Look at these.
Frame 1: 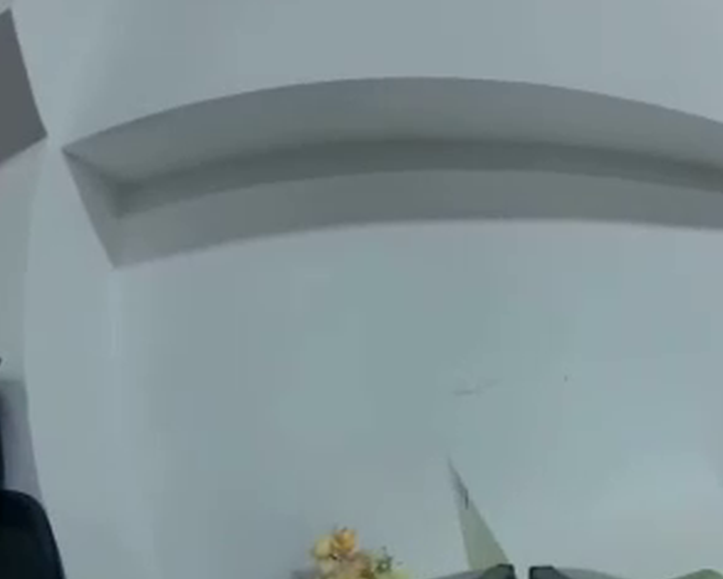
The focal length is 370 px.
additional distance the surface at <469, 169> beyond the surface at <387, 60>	12.6 centimetres
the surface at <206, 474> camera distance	57.0 centimetres
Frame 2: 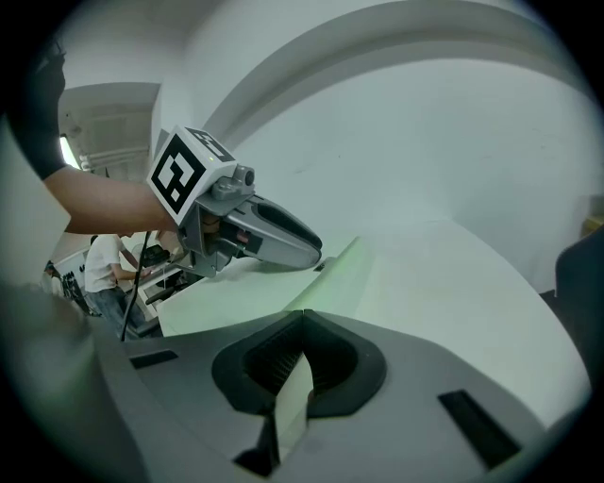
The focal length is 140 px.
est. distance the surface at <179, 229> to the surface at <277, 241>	13.3 centimetres
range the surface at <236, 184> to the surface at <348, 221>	44.6 centimetres
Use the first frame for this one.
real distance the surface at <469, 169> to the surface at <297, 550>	69.0 centimetres
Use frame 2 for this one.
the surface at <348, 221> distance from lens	53.3 centimetres
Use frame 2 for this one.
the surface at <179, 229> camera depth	15.4 centimetres
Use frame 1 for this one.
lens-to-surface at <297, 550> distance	52.4 centimetres
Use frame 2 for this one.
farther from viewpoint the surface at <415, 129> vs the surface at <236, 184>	the surface at <415, 129>
